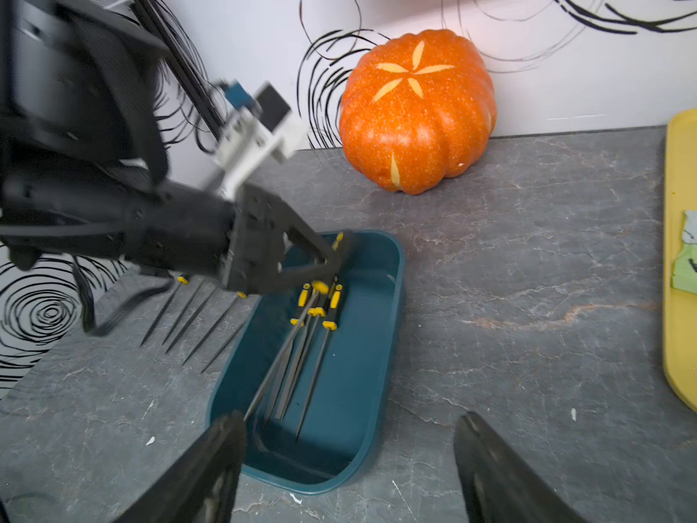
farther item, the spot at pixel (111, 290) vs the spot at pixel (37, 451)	the spot at pixel (111, 290)
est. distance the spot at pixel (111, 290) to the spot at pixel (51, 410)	22.0 cm
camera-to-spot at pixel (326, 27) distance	53.4 cm
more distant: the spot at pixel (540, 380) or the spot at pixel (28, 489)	the spot at pixel (28, 489)
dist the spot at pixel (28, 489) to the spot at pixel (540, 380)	59.9 cm
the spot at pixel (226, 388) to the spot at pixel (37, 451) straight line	34.1 cm
